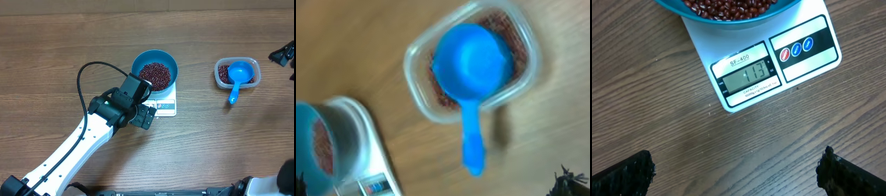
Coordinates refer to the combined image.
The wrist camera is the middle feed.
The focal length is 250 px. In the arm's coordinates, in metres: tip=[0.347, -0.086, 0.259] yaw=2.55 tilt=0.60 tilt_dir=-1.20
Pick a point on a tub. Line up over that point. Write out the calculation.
Tub: at (416, 80)
Where the gripper would land: (532, 104)
Gap right in the picture: about -0.138 m
Gap up in the picture: about 0.030 m
Picture right, in the arm's axes = (cos(yaw), sin(yaw)) = (cos(2.55), sin(2.55)) = (-0.830, 0.558)
Picture up, in the arm's axes = (-sin(yaw), cos(yaw)) = (-0.558, -0.830)
Move = gap right * picture right + gap up * picture up = -0.138 * (-0.830, 0.558) + 0.030 * (-0.558, -0.830) = (0.098, -0.102) m
Target = tip + move = (0.347, -0.086) + (0.098, -0.102) = (0.445, -0.188) m
Distance to move = sqrt(0.098^2 + (-0.102)^2) = 0.141 m
Lined up already (within 0.02 m)? 0.141 >= 0.02, so no
